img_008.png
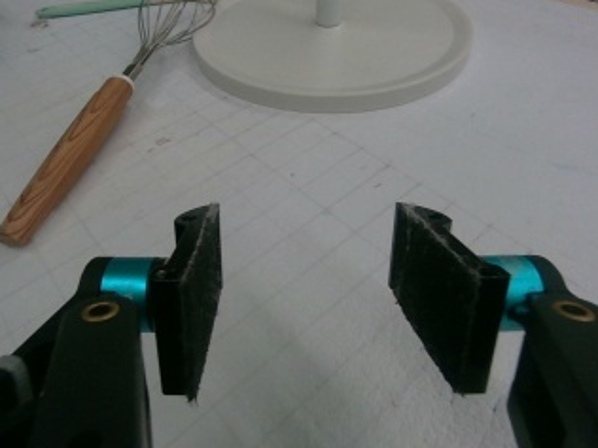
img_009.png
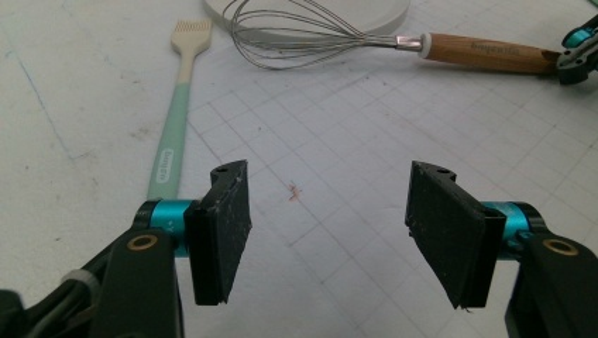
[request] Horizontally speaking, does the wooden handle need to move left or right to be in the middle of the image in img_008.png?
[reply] Right.
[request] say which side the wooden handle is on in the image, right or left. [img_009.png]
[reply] Right.
